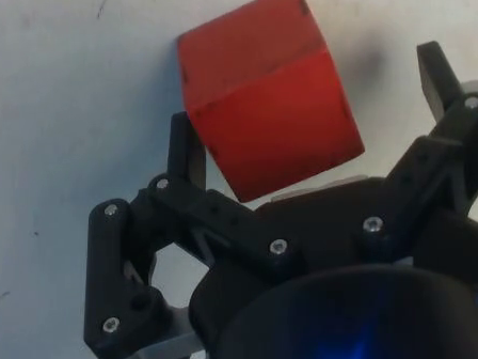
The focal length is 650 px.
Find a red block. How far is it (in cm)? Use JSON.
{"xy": [268, 107], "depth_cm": 21.1}
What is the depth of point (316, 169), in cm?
23.0
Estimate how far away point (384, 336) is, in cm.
10.9
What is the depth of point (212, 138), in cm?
21.6
